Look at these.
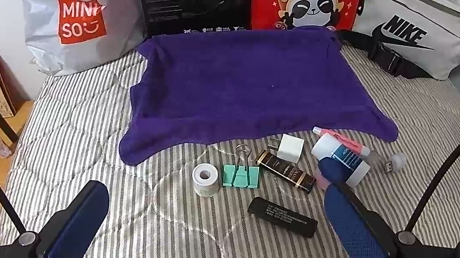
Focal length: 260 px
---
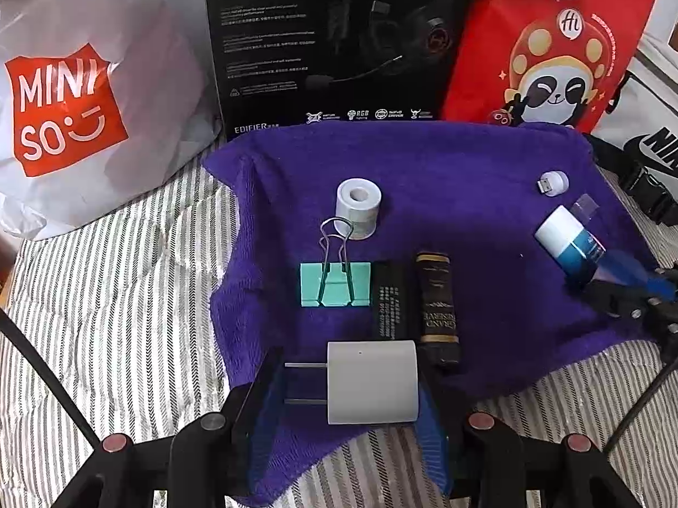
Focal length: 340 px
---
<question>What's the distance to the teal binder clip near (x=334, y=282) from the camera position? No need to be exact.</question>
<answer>198 mm</answer>
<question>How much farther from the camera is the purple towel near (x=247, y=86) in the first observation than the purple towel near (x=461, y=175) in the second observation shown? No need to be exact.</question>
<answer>133 mm</answer>
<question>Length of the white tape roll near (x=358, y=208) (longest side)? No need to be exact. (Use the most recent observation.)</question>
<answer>42 mm</answer>
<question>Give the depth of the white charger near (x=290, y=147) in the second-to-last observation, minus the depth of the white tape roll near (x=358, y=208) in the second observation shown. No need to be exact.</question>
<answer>96 mm</answer>
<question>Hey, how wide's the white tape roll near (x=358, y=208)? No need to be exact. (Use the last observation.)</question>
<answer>27 mm</answer>
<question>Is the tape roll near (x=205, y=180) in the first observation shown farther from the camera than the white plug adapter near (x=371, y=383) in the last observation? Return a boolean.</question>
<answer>True</answer>
